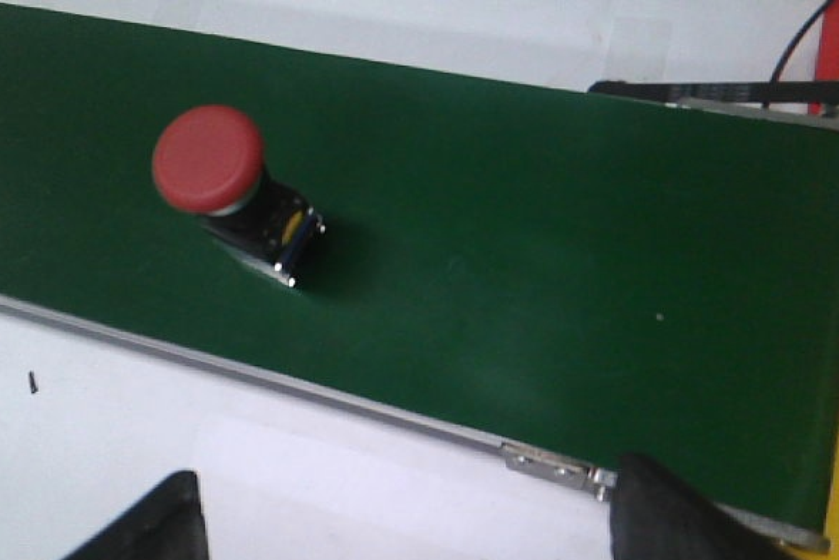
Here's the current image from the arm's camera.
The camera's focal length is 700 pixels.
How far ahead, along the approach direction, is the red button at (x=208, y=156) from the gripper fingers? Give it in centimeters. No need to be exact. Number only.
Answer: 14
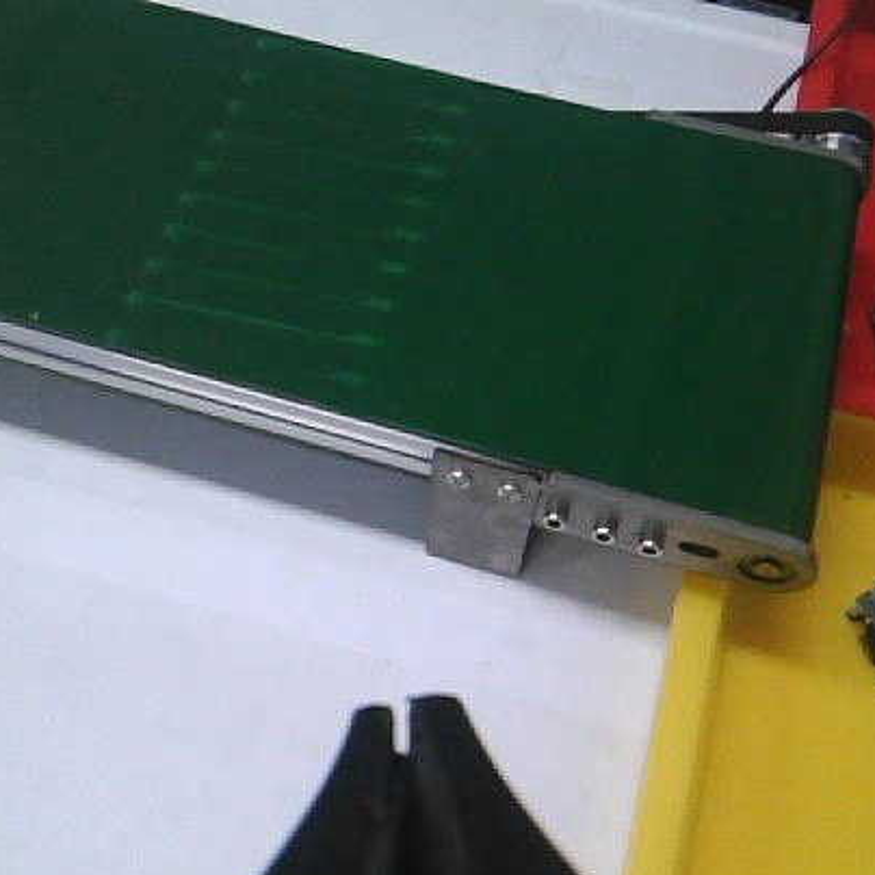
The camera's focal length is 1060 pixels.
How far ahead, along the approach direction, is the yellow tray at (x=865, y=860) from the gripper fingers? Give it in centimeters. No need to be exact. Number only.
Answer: 17
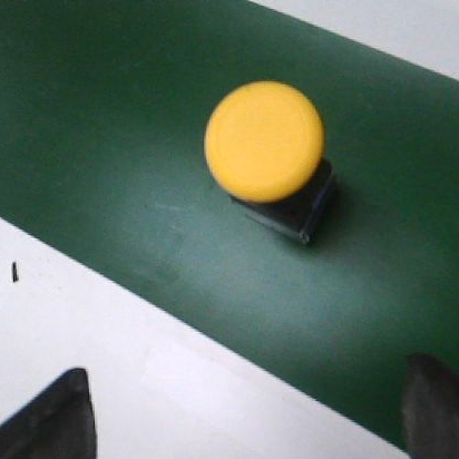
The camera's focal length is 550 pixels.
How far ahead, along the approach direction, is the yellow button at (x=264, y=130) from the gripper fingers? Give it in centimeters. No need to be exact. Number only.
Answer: 6
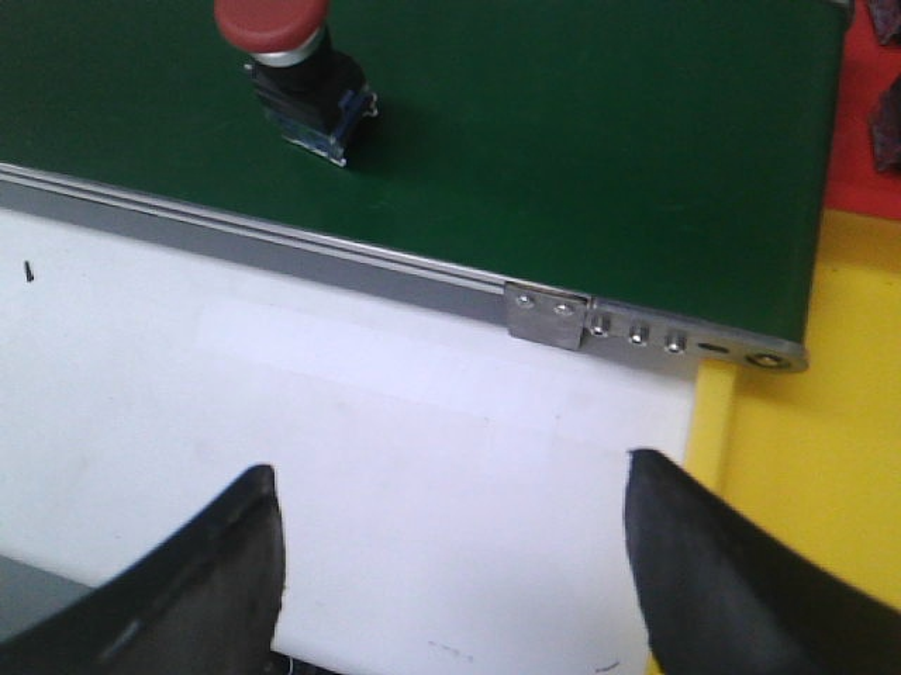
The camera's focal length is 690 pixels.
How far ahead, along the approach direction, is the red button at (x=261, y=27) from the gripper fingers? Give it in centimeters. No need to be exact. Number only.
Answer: 14
